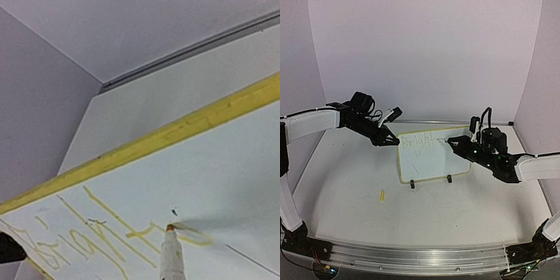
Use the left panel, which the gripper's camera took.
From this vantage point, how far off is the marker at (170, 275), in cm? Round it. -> 11 cm
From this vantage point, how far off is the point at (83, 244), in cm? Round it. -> 20 cm
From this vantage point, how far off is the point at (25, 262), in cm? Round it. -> 68 cm
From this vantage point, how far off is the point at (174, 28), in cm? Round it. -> 64 cm
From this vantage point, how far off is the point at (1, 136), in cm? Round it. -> 74 cm
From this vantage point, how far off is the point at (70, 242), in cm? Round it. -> 20 cm
